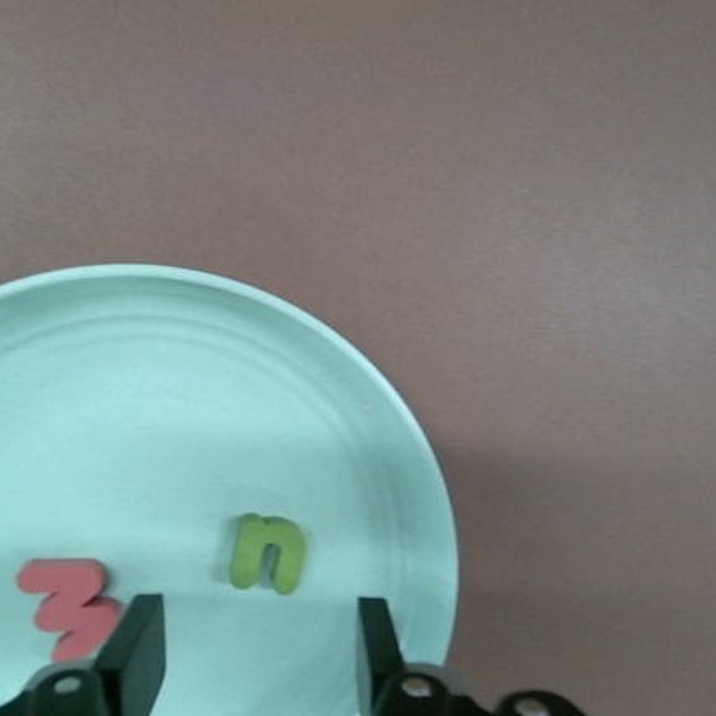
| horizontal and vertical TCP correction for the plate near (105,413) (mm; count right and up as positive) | [-52, +51] |
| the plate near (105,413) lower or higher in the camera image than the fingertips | higher |
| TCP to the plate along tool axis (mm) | 44 |
